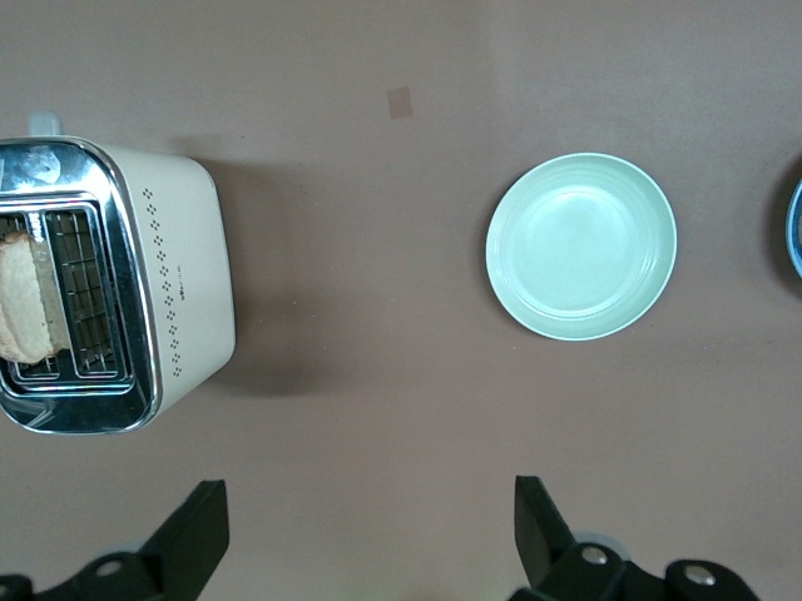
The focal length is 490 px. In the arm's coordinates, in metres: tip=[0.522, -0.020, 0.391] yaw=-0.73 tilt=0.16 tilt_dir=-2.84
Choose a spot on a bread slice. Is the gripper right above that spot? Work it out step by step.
Bread slice: at (31, 337)
Going straight down, the gripper lands at: (424, 282)
Offset right in the picture: about -0.303 m
Offset up in the picture: about -0.008 m
Picture right, in the arm's axes = (cos(yaw), sin(yaw)) = (cos(-0.73), sin(-0.73)) = (0.745, -0.667)
Picture up, in the arm's axes = (-sin(yaw), cos(yaw)) = (0.667, 0.745)
Move = offset right * picture right + offset up * picture up = -0.303 * (0.745, -0.667) + (-0.008) * (0.667, 0.745) = (-0.231, 0.196) m
Goal = tip + move = (0.522, -0.020) + (-0.231, 0.196) = (0.291, 0.176) m
Length of the move = sqrt((-0.231)^2 + 0.196^2) = 0.303 m
Lined up (within 0.02 m)? 0.303 >= 0.02, so no
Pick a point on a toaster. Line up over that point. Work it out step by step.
Toaster: at (123, 222)
Going straight down, the gripper lands at: (424, 282)
Offset right in the picture: about -0.229 m
Offset up in the picture: about 0.081 m
Picture right, in the arm's axes = (cos(yaw), sin(yaw)) = (cos(-0.73), sin(-0.73)) = (0.745, -0.667)
Picture up, in the arm's axes = (-sin(yaw), cos(yaw)) = (0.667, 0.745)
Move = offset right * picture right + offset up * picture up = -0.229 * (0.745, -0.667) + 0.081 * (0.667, 0.745) = (-0.117, 0.213) m
Goal = tip + move = (0.522, -0.020) + (-0.117, 0.213) = (0.405, 0.193) m
Length of the move = sqrt((-0.117)^2 + 0.213^2) = 0.243 m
Lined up already (within 0.02 m)? 0.243 >= 0.02, so no
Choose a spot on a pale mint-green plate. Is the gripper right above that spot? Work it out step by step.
Pale mint-green plate: at (583, 231)
Going straight down, the gripper lands at: (424, 282)
Offset right in the picture: about 0.172 m
Offset up in the picture: about 0.057 m
Picture right, in the arm's axes = (cos(yaw), sin(yaw)) = (cos(-0.73), sin(-0.73)) = (0.745, -0.667)
Picture up, in the arm's axes = (-sin(yaw), cos(yaw)) = (0.667, 0.745)
Move = offset right * picture right + offset up * picture up = 0.172 * (0.745, -0.667) + 0.057 * (0.667, 0.745) = (0.166, -0.072) m
Goal = tip + move = (0.522, -0.020) + (0.166, -0.072) = (0.688, -0.092) m
Length of the move = sqrt(0.166^2 + (-0.072)^2) = 0.181 m
Lined up (within 0.02 m)? 0.181 >= 0.02, so no
